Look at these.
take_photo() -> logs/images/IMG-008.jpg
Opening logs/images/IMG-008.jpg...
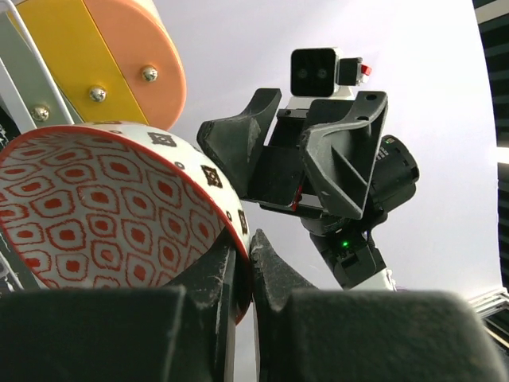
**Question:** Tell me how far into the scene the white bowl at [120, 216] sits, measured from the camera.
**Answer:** 6.5 in

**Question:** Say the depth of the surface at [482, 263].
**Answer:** 35.0 in

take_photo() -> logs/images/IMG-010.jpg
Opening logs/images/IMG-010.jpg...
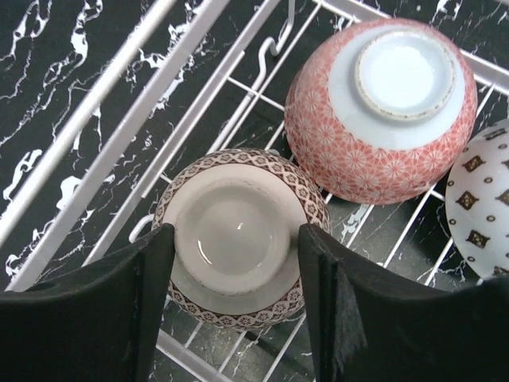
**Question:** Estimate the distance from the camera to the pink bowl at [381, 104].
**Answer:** 5.9 in

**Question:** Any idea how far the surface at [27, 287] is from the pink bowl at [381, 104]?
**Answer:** 7.6 in

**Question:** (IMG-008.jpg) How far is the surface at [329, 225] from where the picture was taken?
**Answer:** 12.0 in

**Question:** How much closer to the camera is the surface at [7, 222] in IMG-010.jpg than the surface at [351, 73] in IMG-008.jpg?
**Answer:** 6.1 in

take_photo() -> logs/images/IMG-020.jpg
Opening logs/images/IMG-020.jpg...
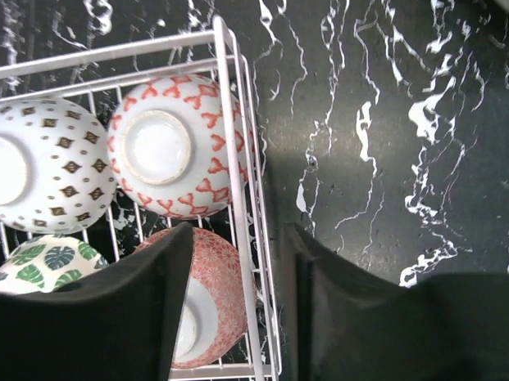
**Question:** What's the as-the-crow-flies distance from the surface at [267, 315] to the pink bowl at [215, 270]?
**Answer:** 3.5 in

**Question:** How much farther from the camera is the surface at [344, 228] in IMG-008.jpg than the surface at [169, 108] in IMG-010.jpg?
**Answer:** 2.2 in

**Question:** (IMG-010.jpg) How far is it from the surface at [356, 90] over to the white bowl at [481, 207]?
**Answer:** 3.8 in

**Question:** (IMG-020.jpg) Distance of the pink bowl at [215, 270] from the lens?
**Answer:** 9.3 in

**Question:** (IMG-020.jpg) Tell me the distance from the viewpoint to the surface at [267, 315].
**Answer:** 11.6 in

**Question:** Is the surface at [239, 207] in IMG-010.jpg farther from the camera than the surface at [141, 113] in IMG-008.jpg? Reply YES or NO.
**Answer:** NO

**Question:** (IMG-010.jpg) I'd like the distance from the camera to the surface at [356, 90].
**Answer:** 6.1 in

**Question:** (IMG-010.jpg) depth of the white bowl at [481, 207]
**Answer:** 6.7 in

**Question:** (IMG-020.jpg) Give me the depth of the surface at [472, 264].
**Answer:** 11.5 in

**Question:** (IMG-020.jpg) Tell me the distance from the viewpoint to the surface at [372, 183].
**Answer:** 11.6 in

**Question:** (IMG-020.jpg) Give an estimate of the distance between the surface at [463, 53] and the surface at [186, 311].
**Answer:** 12.1 in

